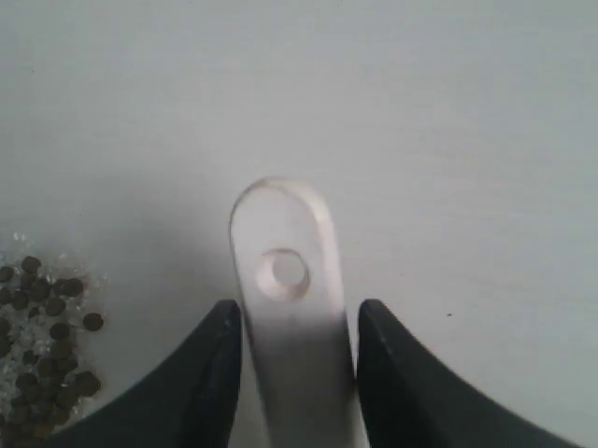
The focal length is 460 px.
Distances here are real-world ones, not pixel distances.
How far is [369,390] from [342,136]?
10.3cm

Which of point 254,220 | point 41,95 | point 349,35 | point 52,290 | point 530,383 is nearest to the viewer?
point 254,220

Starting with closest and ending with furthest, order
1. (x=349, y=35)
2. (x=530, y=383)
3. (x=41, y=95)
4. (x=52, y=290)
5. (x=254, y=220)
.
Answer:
(x=254, y=220), (x=530, y=383), (x=349, y=35), (x=52, y=290), (x=41, y=95)

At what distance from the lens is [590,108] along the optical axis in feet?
0.513

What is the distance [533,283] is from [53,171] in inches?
8.33

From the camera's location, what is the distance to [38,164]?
22.6 cm

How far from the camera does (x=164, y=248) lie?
0.657ft

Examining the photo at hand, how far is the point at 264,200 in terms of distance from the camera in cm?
10.1

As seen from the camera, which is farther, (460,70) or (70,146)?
(70,146)

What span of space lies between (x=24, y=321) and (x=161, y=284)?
0.066m

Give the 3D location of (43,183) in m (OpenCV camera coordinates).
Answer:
(-0.122, -0.011, 0.224)

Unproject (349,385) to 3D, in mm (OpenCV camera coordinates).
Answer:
(13, 43, 112)

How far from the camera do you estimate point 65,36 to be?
0.751ft

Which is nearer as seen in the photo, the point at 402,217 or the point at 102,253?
the point at 402,217

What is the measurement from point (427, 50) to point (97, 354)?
18.7 centimetres

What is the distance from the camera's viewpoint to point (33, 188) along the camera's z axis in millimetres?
225

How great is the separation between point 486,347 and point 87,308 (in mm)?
163

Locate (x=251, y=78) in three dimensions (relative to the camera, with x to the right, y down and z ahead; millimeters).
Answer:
(-19, -54, 197)

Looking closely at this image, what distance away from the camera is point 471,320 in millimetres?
161

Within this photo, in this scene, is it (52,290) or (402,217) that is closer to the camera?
(402,217)

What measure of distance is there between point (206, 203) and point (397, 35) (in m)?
0.103

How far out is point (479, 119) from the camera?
16.7cm

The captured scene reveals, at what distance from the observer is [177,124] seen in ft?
0.673
